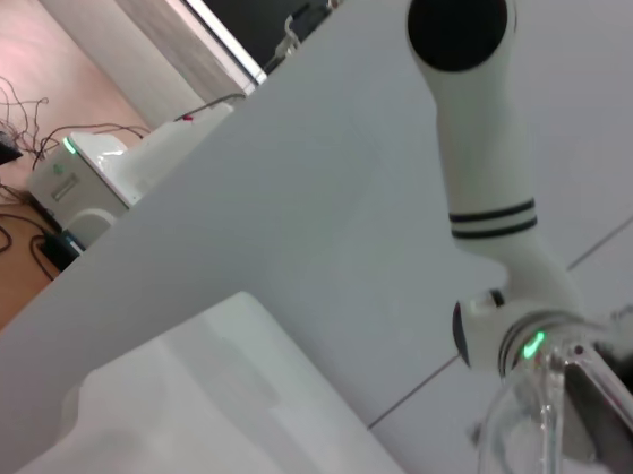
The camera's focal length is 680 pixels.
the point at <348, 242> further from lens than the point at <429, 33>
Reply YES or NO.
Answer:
YES
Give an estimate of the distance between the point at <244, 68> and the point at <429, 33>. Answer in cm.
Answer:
504.1 cm
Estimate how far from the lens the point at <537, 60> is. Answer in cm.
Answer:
72.7 cm
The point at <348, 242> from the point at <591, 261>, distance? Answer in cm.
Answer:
26.6 cm
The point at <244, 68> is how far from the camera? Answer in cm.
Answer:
525.9 cm
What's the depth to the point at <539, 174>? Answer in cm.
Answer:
73.8 cm
